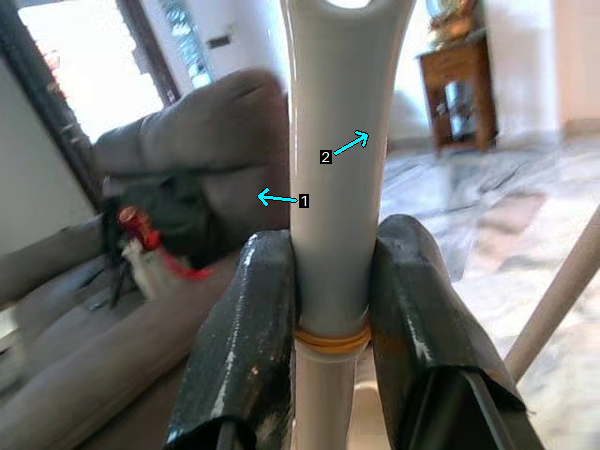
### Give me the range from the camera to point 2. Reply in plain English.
About 7.4 cm.

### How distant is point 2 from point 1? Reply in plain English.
About 81.2 cm.

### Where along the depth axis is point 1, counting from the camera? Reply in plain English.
I'd estimate 87.7 cm.

